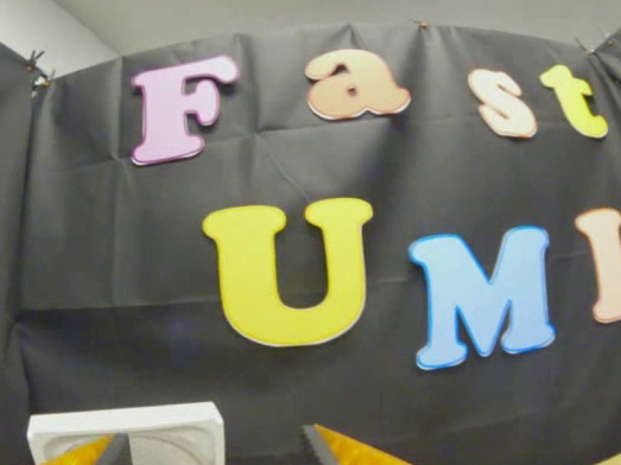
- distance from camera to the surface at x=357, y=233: 31.8 in
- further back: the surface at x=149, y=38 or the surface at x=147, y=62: the surface at x=149, y=38
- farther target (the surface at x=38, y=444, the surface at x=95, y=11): the surface at x=95, y=11
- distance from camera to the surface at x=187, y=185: 33.9 in
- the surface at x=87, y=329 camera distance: 29.6 in
